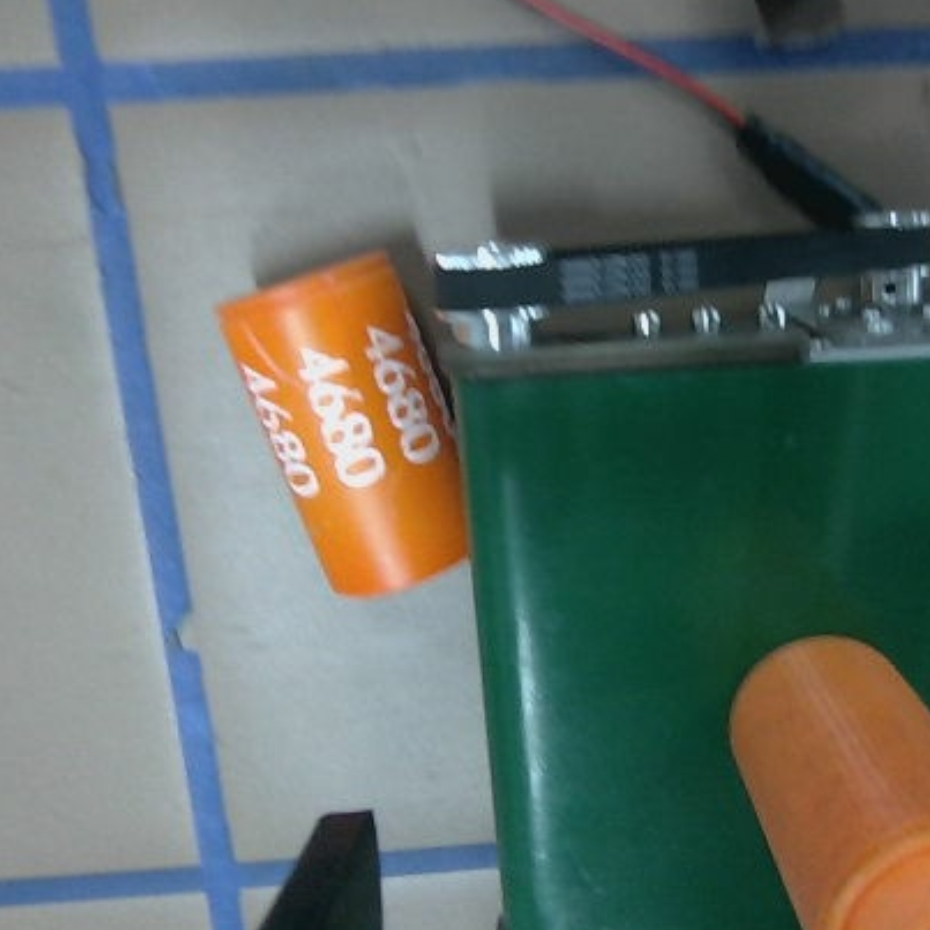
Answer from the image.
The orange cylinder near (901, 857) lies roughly 55 millimetres from the fingertips.
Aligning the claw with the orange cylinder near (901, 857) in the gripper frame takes 40 millimetres right and 21 millimetres down.
